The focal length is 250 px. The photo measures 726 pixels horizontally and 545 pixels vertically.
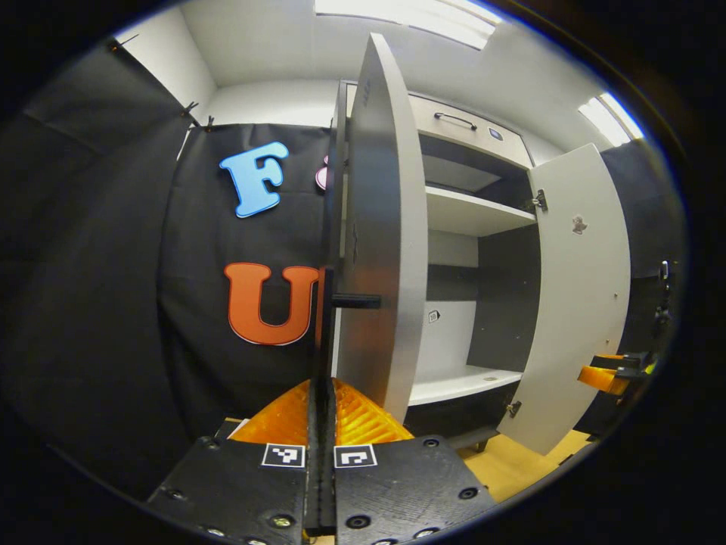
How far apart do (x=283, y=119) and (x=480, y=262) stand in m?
0.991

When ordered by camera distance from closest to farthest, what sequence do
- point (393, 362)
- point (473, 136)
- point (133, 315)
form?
point (393, 362) < point (473, 136) < point (133, 315)

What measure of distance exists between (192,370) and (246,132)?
100.6 cm

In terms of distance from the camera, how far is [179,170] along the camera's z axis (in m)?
0.618

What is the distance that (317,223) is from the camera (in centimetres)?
71.4

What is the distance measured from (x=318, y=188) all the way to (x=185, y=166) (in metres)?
0.523

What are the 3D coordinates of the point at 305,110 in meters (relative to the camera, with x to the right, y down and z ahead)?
(-0.223, -0.819, 0.826)

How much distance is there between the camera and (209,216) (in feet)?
2.127

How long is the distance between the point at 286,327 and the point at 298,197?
0.459 m

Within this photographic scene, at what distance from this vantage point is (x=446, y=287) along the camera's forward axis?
0.613 metres

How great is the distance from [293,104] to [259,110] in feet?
0.515

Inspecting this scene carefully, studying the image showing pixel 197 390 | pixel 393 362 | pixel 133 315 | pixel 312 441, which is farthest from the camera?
pixel 197 390

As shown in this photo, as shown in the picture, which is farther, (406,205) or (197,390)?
(197,390)

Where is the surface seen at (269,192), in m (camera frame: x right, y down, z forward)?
(-0.293, -0.295, 0.697)

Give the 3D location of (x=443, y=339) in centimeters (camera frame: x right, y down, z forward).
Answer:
(22.3, 20.2, 60.8)

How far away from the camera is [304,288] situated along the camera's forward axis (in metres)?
0.691

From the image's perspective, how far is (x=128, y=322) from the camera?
434 mm

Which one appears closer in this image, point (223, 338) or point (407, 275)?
point (407, 275)

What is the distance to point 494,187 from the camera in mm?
541

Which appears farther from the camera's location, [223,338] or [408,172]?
[223,338]

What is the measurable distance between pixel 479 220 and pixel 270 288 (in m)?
0.591

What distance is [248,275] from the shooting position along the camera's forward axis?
0.658 meters

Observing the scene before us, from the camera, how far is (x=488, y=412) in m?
0.402
